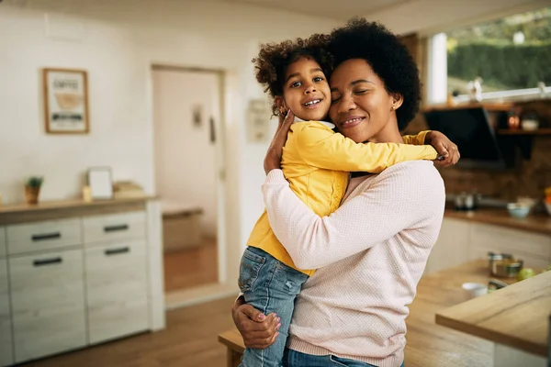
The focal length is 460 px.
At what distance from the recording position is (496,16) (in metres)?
4.24

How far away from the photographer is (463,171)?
4.62 metres

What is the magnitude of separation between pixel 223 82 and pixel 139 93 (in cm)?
102

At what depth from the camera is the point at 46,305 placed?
3.27m

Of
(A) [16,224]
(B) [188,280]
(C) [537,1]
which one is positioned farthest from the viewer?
(B) [188,280]

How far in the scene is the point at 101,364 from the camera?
10.5 ft

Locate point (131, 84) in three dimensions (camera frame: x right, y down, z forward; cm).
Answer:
(-126, -86, 407)

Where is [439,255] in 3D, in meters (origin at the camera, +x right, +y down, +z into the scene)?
(1.49, 0.66, 4.23)

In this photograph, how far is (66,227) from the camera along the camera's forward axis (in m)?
3.33

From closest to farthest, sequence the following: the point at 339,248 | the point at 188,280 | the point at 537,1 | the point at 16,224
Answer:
the point at 339,248 → the point at 16,224 → the point at 537,1 → the point at 188,280

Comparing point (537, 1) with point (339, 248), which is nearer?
point (339, 248)

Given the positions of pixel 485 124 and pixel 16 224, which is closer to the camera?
pixel 16 224

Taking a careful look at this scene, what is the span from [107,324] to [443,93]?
3889mm

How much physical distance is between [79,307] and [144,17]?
2.49 meters

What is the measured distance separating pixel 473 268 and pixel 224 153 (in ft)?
9.97

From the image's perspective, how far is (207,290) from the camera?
15.5 feet

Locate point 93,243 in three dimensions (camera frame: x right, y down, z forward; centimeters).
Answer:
(-135, 45, 345)

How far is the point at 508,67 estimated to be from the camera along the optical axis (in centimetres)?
427

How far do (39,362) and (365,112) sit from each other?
3.09 m

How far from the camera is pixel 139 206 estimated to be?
3652 mm

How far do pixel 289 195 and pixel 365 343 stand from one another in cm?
42

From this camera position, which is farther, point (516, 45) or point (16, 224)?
point (516, 45)

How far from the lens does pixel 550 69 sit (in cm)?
396
